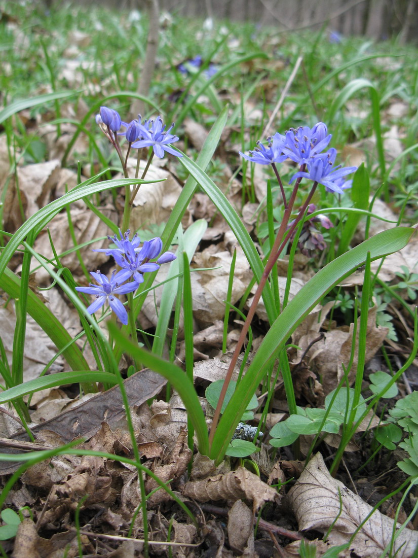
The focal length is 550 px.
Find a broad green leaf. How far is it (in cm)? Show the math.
Location: (234, 229)
Edges: (184, 155), (276, 314)
Apparent span = √((276 − 184)² + (314 − 155)²) = 184 px
Actual span ≈ 7.4 cm
Depth = focal length × actual span / apparent span = 550 × 7.4 / 184 = 22.1 cm
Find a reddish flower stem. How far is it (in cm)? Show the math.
Location: (260, 288)
Edges: (209, 444), (302, 169)
Apparent span = √((302 − 209)² + (444 − 169)²) = 290 px
Actual span ≈ 10.6 cm
Depth = focal length × actual span / apparent span = 550 × 10.6 / 290 = 20.1 cm
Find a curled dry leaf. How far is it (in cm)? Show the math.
Location: (232, 488)
Edges: (184, 487), (276, 491)
Apparent span = √((276 − 184)² + (491 − 487)²) = 92 px
Actual span ≈ 3.5 cm
Depth = focal length × actual span / apparent span = 550 × 3.5 / 92 = 20.9 cm
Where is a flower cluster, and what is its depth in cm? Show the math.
Location: (305, 155)
Edges: (258, 141), (353, 171)
Apparent span = √((353 − 258)² + (171 − 141)²) = 100 px
Actual span ≈ 3.6 cm
Depth = focal length × actual span / apparent span = 550 × 3.6 / 100 = 19.8 cm
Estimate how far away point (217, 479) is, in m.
0.210
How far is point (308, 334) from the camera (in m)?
0.283
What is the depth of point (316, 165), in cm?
19.1
